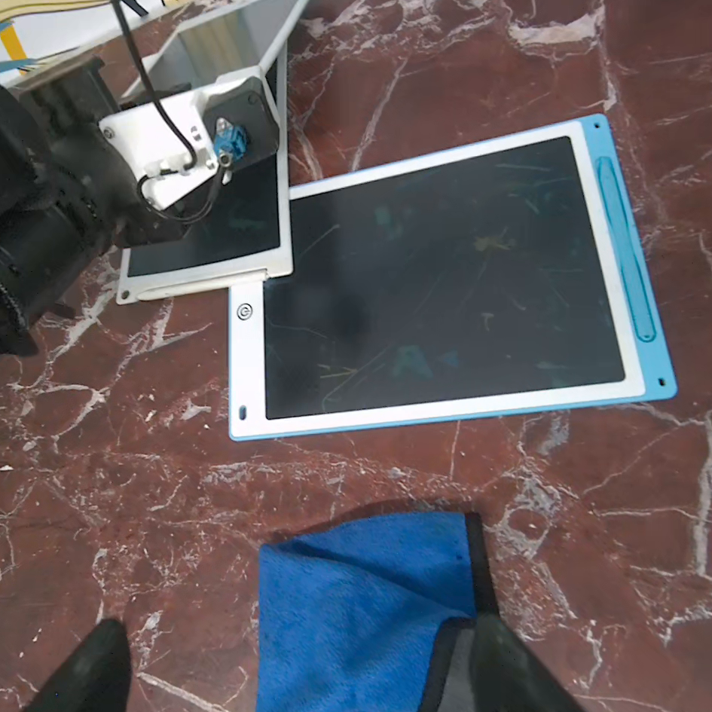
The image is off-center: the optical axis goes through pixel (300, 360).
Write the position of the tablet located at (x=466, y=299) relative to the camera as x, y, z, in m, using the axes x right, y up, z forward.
(0.118, 0.035, 0.352)
